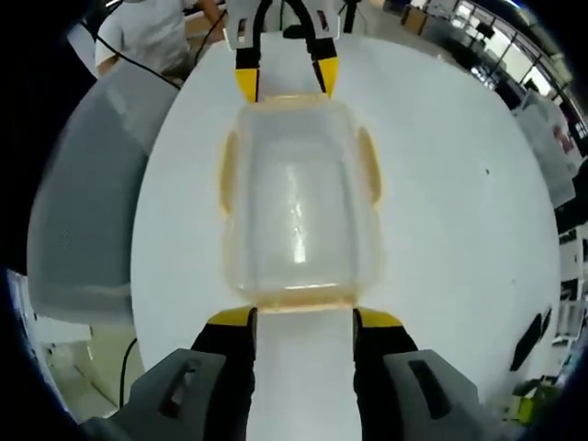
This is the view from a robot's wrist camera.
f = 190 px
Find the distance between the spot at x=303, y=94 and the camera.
From where the picture was taken, the spot at x=303, y=94 is about 24.7 centimeters away.
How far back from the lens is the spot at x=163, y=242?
The spot at x=163, y=242 is at a depth of 18.9 centimeters.
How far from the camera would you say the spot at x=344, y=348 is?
The distance from the camera to the spot at x=344, y=348 is 16.3 centimeters.
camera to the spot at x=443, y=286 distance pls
The distance from the camera to the spot at x=443, y=286 is 17.7 centimeters.
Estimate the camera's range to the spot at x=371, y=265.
The distance from the camera to the spot at x=371, y=265 is 18.5 centimeters.
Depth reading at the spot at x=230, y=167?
Seen from the camera, the spot at x=230, y=167 lies at a depth of 21.1 centimeters.
